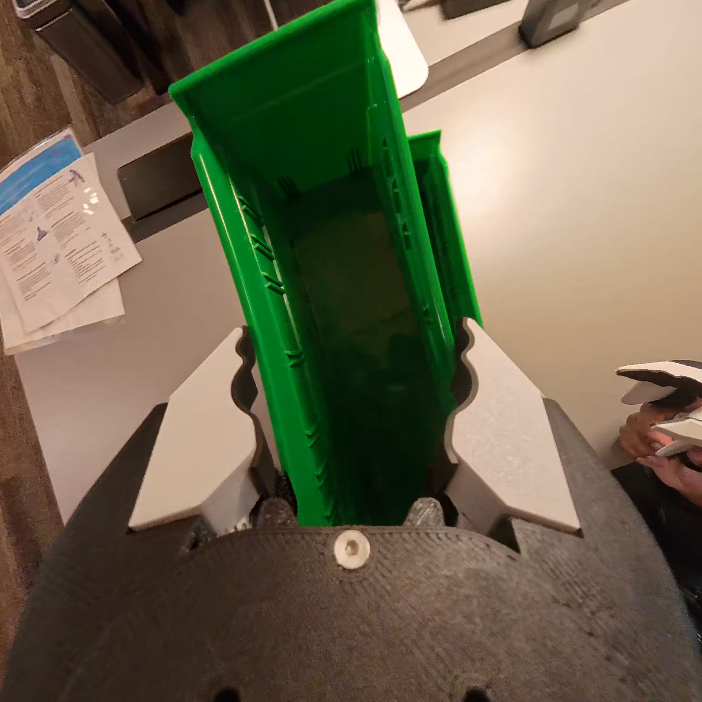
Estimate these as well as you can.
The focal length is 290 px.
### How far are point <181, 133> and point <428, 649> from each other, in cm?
About 64.8 cm.

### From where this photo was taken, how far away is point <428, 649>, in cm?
About 4.0 cm.

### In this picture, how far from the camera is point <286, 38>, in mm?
About 132 mm.

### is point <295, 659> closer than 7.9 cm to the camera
Yes.

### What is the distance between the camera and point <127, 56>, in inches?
About 57.3 in.

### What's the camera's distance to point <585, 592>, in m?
About 0.049 m.

